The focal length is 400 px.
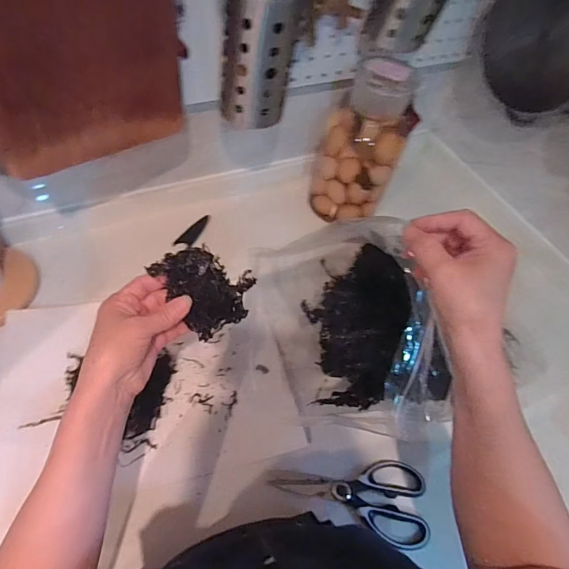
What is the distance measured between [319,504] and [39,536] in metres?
0.319

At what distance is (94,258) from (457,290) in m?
0.583

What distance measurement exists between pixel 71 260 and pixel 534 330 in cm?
90.9

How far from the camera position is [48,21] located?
0.395 metres

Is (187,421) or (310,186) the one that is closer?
(187,421)

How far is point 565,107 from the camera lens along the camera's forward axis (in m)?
0.690

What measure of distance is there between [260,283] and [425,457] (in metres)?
0.337

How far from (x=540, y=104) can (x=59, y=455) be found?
868 mm

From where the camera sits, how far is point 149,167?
699 mm

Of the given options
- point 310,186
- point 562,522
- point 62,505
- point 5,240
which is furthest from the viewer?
point 310,186

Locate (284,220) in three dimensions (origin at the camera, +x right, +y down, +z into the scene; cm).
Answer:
(-0.5, -12.8, 79.5)

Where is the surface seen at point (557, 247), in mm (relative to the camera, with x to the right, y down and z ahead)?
(510, -70, 808)

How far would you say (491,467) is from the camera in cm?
34.0

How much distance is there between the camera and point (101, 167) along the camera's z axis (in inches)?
26.05

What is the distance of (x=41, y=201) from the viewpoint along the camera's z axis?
0.642 meters

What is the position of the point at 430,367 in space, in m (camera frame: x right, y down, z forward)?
(0.131, 0.076, 0.379)

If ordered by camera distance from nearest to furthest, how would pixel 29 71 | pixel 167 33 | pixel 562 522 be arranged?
pixel 562 522, pixel 29 71, pixel 167 33

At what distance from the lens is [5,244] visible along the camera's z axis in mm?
621

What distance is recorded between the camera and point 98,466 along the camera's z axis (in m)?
0.309

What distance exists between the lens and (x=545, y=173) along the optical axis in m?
0.808

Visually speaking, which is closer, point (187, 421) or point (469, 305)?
point (469, 305)

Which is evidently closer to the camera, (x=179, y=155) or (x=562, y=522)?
(x=562, y=522)

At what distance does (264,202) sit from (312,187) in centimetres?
9.8
